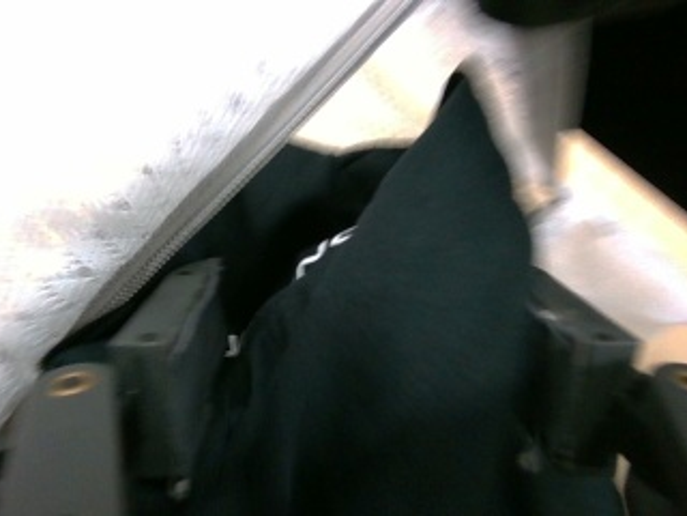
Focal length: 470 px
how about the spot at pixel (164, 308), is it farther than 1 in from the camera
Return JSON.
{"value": true}
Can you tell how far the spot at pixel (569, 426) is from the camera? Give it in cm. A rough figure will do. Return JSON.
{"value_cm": 7}
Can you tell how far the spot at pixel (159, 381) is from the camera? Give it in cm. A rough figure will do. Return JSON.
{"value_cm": 7}
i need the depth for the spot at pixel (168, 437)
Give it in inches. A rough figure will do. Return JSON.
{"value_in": 3}
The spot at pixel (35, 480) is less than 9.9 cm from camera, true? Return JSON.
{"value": true}
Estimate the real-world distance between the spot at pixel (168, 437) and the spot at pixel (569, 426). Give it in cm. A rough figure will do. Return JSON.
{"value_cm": 6}
